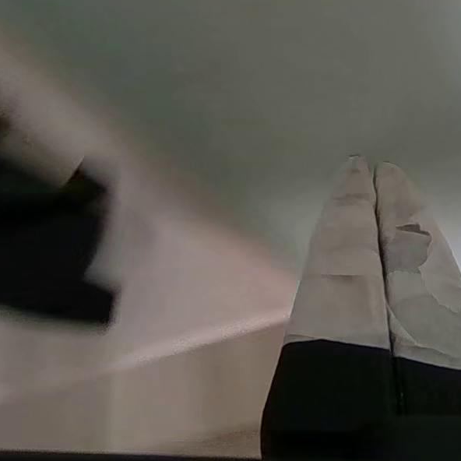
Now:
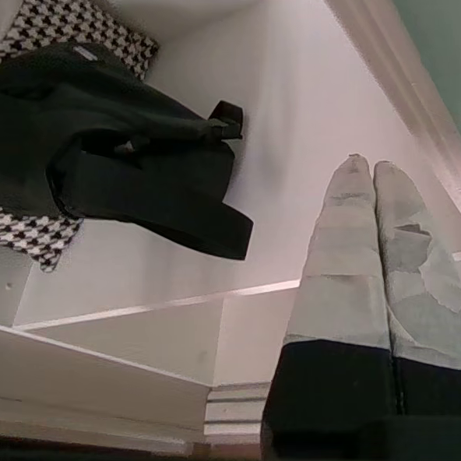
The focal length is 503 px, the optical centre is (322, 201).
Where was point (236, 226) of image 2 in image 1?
[95, 305]
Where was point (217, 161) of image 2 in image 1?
[78, 231]
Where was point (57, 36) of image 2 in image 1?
out of view
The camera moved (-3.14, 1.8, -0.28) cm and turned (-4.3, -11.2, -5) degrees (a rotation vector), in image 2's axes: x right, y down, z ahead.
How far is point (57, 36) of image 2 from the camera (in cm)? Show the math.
In image 1: out of view, so can't triangulate
Depth by eye ≈ 68.4 cm
